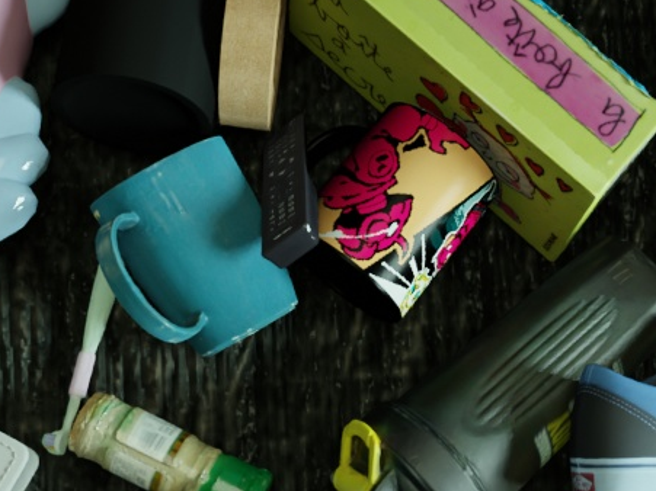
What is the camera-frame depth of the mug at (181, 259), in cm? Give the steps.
Edge pixels: (145, 168), (240, 341)
Actual size across the line of sight ≈ 10.9 cm
Size in pixels = √((240 − 145)² + (341 − 168)²) = 197 px
Focal length ≈ 1330 px
Depth = focal length × actual size ÷ size in pixels = 1330 × 10.9 ÷ 197 = 73.6 cm
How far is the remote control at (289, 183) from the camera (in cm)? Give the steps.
Edge pixels: (281, 125), (287, 267)
Actual size across the line of sight ≈ 8.0 cm
Size in pixels = √((287 − 281)² + (267 − 125)²) = 142 px
Depth = focal length × actual size ÷ size in pixels = 1330 × 8.0 ÷ 142 = 74.9 cm
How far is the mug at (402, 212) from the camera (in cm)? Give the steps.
Edge pixels: (456, 130), (334, 287)
Actual size across the line of sight ≈ 11.6 cm
Size in pixels = √((456 − 334)² + (287 − 130)²) = 199 px
Depth = focal length × actual size ÷ size in pixels = 1330 × 11.6 ÷ 199 = 77.5 cm
